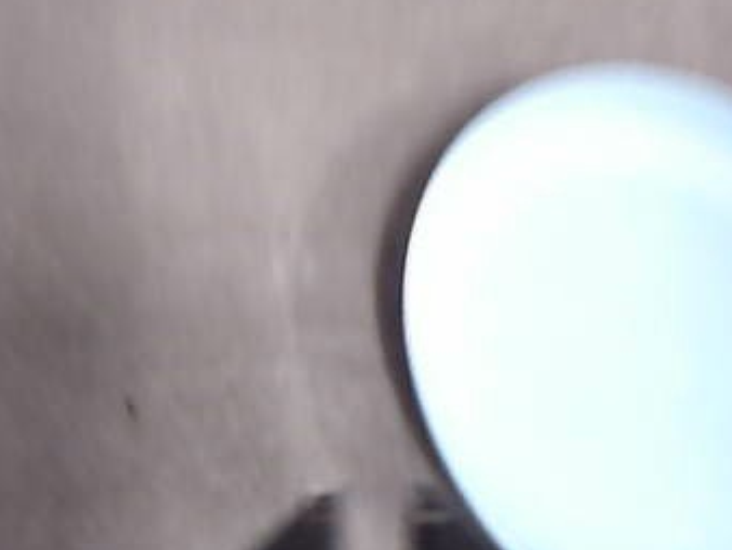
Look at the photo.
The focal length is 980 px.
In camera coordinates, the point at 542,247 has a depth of 33 cm.
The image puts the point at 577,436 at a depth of 31 cm.
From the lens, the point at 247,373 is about 29 cm away.
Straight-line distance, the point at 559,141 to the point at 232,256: 12 cm.
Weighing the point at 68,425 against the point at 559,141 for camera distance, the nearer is the point at 68,425.
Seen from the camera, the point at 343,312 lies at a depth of 31 cm.
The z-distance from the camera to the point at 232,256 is 30 cm.
